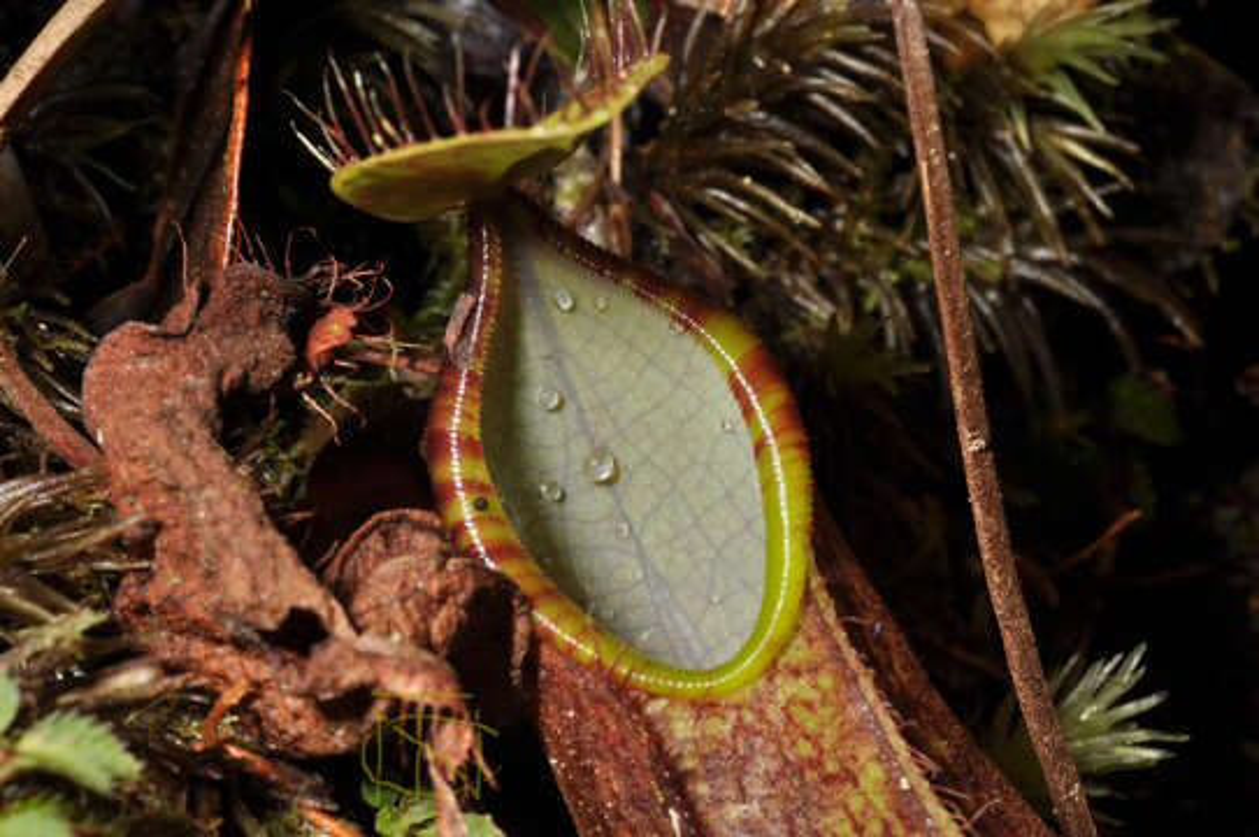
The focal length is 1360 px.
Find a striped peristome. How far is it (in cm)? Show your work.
Pixel: (649, 473)
Endpoints: (477, 212), (746, 682)
Size in pixels = sqrt((746 - 477)**2 + (682 - 212)**2) = 542 px
Physical size ~ 4.1 cm
Depth = focal length * physical size / size in pixels = 1360 * 4.1 / 542 = 10.3 cm
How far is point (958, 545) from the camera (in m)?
0.140
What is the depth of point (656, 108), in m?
0.132
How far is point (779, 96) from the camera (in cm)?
12.8
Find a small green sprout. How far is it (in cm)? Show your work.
Pixel: (1085, 726)
Endpoints: (997, 763), (1164, 694)
Size in pixels = sqrt((1164 - 997)**2 + (763 - 694)**2) = 181 px
Physical size ~ 1.6 cm
Depth = focal length * physical size / size in pixels = 1360 * 1.6 / 181 = 12.0 cm
